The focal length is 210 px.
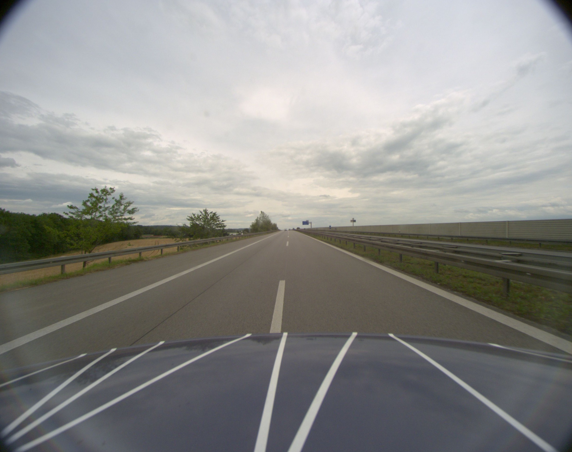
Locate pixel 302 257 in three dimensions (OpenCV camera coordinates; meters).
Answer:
(0.90, 1.73, 11.00)

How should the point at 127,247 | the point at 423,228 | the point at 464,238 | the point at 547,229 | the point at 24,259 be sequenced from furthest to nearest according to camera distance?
1. the point at 24,259
2. the point at 423,228
3. the point at 464,238
4. the point at 547,229
5. the point at 127,247

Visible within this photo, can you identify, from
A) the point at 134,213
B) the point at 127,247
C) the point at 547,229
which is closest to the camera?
the point at 127,247

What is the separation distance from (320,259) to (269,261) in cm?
260

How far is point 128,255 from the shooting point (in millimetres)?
10618

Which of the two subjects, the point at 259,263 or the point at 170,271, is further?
the point at 259,263

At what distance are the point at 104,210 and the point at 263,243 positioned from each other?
13.4 m

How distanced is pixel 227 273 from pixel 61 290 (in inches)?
196

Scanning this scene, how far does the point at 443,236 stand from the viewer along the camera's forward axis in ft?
79.6

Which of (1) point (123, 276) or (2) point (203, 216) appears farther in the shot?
(2) point (203, 216)

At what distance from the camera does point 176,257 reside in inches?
539

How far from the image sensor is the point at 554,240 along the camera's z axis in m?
14.4

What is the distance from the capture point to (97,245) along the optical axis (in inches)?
512

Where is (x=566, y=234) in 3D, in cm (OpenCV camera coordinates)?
(2064, 67, 1513)

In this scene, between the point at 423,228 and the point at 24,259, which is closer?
the point at 423,228

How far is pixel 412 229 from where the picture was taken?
33.3 metres

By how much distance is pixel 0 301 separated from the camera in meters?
5.38

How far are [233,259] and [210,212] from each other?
72.5 feet

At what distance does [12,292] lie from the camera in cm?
601

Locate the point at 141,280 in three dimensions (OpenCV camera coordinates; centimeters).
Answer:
(-517, 194, 731)

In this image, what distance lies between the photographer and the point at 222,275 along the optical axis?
7560mm

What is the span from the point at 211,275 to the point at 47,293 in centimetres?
458

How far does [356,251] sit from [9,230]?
102 m
